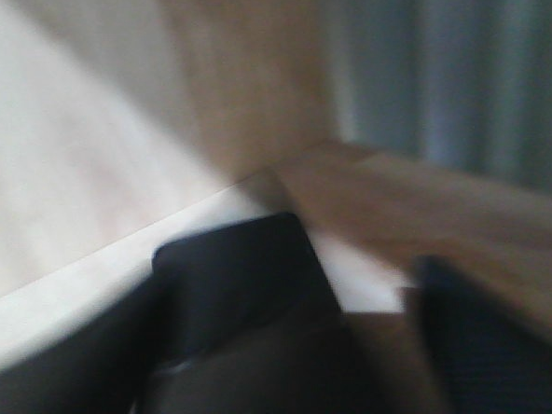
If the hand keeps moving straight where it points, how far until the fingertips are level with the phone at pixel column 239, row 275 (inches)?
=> 3.3 inches in the pointing direction.
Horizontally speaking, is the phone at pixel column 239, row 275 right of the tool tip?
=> no
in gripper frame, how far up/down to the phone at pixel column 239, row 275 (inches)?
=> It's 2.0 inches down.
